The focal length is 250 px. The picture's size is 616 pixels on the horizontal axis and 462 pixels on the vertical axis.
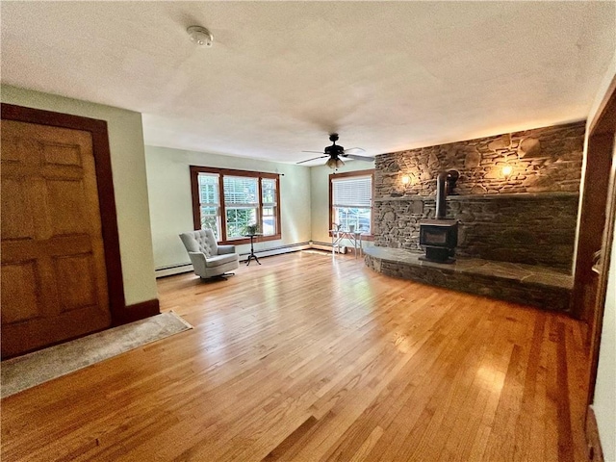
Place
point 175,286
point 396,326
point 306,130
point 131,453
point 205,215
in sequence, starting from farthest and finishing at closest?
point 205,215 → point 175,286 → point 306,130 → point 396,326 → point 131,453

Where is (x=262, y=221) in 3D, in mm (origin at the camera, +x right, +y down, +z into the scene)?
(-1191, -238, 6496)

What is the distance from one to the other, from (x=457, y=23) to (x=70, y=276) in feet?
12.9

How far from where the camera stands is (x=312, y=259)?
6.30 meters

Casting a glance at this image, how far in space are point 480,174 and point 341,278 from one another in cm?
308

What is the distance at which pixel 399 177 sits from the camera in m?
5.47

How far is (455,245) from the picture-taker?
4.45 meters

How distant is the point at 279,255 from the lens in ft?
22.4

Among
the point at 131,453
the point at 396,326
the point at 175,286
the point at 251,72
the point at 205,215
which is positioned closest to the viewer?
the point at 131,453

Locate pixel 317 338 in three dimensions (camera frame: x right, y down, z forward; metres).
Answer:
(0.10, 1.12, 2.60)

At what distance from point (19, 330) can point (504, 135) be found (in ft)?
21.9

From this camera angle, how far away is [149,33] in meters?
1.53

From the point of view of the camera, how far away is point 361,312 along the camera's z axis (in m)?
3.18

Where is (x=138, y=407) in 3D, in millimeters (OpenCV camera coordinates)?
(-1200, 1248, 1761)

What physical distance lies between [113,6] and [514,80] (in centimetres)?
298

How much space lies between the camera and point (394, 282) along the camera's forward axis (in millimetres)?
4324

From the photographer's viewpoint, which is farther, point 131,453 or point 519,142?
point 519,142

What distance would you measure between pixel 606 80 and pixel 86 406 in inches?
186

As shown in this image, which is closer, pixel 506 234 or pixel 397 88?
pixel 397 88

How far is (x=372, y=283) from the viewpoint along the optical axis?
4.30 m

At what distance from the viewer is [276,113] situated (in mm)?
2963

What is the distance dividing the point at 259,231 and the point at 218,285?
2.28 metres

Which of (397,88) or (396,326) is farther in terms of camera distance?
(396,326)
